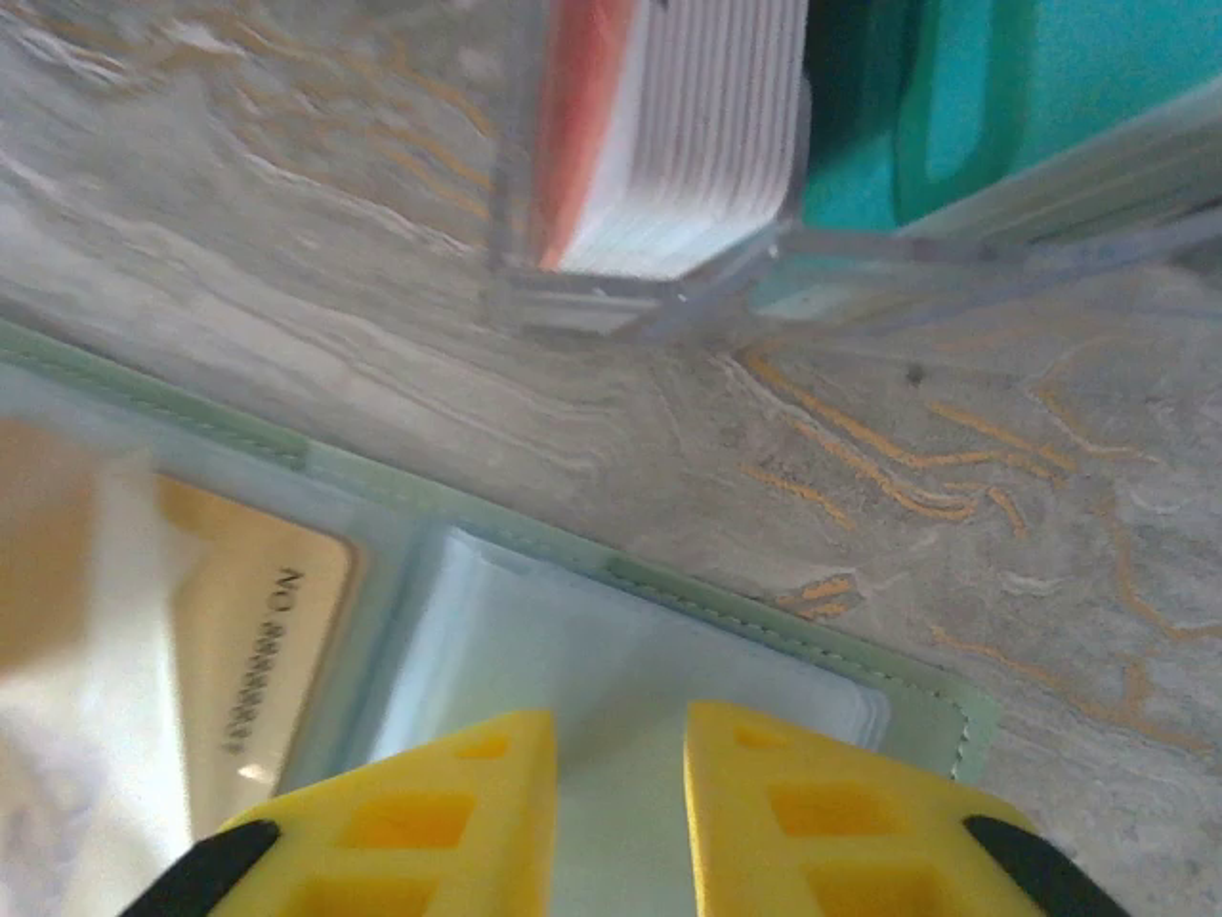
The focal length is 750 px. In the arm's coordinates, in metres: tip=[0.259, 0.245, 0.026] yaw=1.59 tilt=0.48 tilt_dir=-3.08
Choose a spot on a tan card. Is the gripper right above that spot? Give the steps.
Tan card: pixel (268, 631)
Going straight down, the gripper lands at: (623, 712)
Error right in the image ≈ -0.045 m
Error up in the image ≈ 0.014 m
Image right, in the arm's axes = (cos(yaw), sin(yaw)) = (cos(1.59), sin(1.59)) = (-0.019, 1.000)
Image up, in the arm's axes = (-sin(yaw), cos(yaw)) = (-1.000, -0.019)
Move = error right × image right + error up × image up = -0.045 × (-0.019, 1.000) + 0.014 × (-1.000, -0.019) = (-0.013, -0.045) m
Target = tip + move = (0.259, 0.245) + (-0.013, -0.045) = (0.246, 0.200) m
Distance to move = √((-0.013)² + (-0.045)²) = 0.047 m
Lined up (within 0.02 m)? 0.047 ≥ 0.02, so no
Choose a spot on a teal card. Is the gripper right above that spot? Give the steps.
Teal card: pixel (955, 96)
Going straight down, the gripper lands at: (623, 712)
Error right in the image ≈ 0.024 m
Error up in the image ≈ 0.056 m
Image right, in the arm's axes = (cos(yaw), sin(yaw)) = (cos(1.59), sin(1.59)) = (-0.019, 1.000)
Image up, in the arm's axes = (-sin(yaw), cos(yaw)) = (-1.000, -0.019)
Move = error right × image right + error up × image up = 0.024 × (-0.019, 1.000) + 0.056 × (-1.000, -0.019) = (-0.056, 0.023) m
Target = tip + move = (0.259, 0.245) + (-0.056, 0.023) = (0.203, 0.268) m
Distance to move = √((-0.056)² + 0.023²) = 0.061 m
Lined up (within 0.02 m)? 0.061 ≥ 0.02, so no
